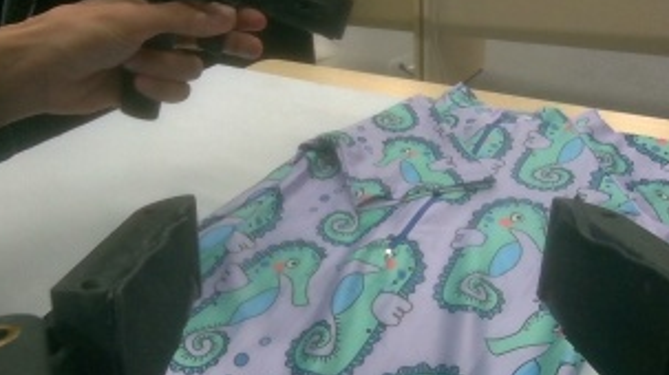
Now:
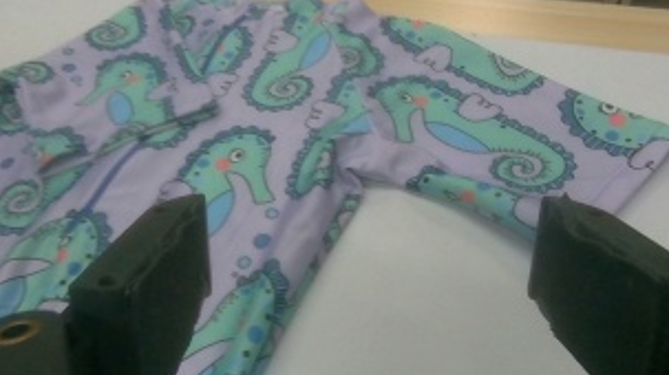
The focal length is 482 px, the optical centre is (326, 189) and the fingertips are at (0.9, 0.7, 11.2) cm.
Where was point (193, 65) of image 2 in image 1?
[466, 149]
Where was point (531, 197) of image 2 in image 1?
out of view
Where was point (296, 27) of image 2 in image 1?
[549, 132]
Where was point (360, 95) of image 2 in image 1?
[621, 188]
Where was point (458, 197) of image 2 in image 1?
out of view
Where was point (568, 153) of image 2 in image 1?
out of view
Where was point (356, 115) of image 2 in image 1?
[622, 201]
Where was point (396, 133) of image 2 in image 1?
[660, 220]
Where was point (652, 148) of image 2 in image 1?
out of view
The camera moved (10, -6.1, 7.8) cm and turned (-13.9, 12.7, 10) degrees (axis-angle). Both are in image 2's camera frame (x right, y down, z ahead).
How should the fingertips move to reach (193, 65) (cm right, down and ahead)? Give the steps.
In image 1: (466, 149)
Lens distortion: small
Without the rotation = (466, 149) rotated by (13.9, -12.7, -10) degrees = (341, 15)
Shift in x = 341 - 193 = 148 px
Pixels from centre = 341 - 326 = 15 px
Depth = (focal length * move right - pixels from centre * move ahead) / shift = (482 * 10 - 15 * 7.8) / 148 = (4820 - 117) / 148 = 4703 / 148 = 31.8 cm
Right of the camera = (x - centre x) * depth / focal length = (193 - 326) * 31.8 / 482 = -8.8 cm
Down from the camera = (y - centre y) * depth / focal length = (65 - 189) * 31.8 / 482 = -8.2 cm
Offset = (right, down, depth) - fingertips = (-8.8, -8.2, 31.8) - (0.9, 0.7, 11.2) = (-9.7, -8.9, 20.6) cm
Is that point where the fingertips would close? no
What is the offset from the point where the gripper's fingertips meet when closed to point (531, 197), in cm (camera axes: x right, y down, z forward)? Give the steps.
In image 1: out of view, so can't triangulate
Depth ≈ 21.8 cm
Right of the camera = (x - centre x) * depth / focal length = (531 - 326) * 21.8 / 482 = 9.3 cm
Down from the camera = (y - centre y) * depth / focal length = (197 - 189) * 21.8 / 482 = 0.4 cm
Offset = (right, down, depth) - fingertips = (9.3, 0.4, 21.8) - (0.9, 0.7, 11.2) = (8.4, -0.3, 10.6) cm
Is that point where the fingertips would close? no
